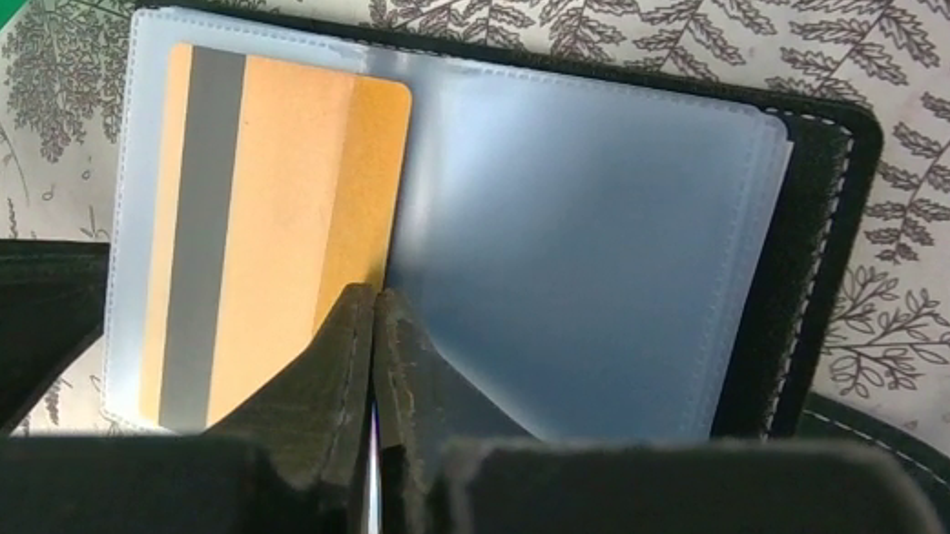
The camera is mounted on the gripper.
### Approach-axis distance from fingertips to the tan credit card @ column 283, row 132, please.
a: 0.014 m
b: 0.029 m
b

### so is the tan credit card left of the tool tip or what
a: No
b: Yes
b

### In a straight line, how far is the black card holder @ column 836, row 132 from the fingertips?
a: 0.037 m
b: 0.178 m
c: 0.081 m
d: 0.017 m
c

